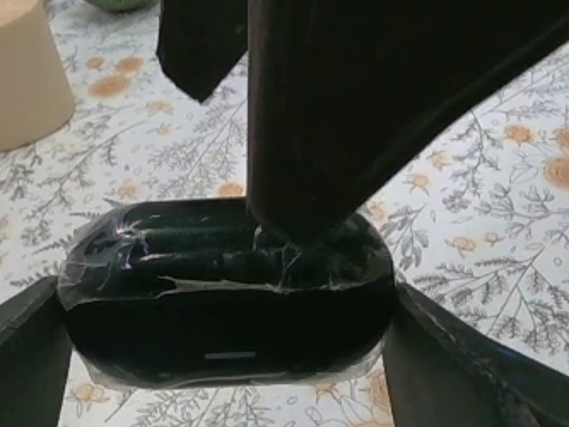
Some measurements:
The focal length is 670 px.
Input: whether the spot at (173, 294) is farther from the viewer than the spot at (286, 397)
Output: no
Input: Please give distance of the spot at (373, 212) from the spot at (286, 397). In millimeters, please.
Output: 155
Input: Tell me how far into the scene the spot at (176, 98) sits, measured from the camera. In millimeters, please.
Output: 598
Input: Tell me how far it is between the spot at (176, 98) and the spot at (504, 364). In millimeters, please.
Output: 531
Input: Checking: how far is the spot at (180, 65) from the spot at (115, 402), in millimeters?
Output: 252
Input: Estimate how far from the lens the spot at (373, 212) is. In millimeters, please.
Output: 464
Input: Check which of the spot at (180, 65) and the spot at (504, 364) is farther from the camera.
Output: spot at (180, 65)
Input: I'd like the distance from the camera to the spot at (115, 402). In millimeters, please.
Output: 365
